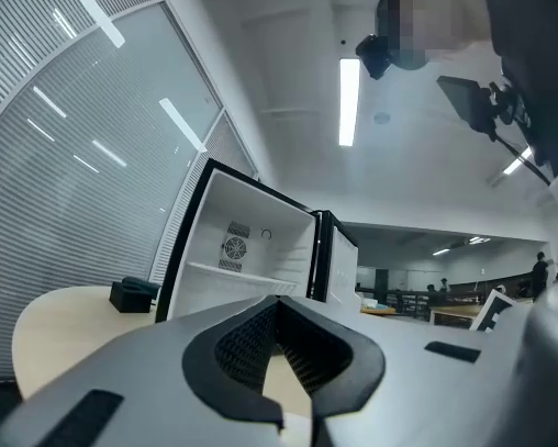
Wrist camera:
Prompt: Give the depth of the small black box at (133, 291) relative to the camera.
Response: Roughly 0.426 metres.

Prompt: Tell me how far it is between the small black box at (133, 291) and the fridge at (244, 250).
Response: My estimate is 0.422 metres.

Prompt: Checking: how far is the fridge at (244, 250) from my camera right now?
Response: Its depth is about 0.630 metres.

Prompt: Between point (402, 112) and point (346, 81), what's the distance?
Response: roughly 1.060 metres

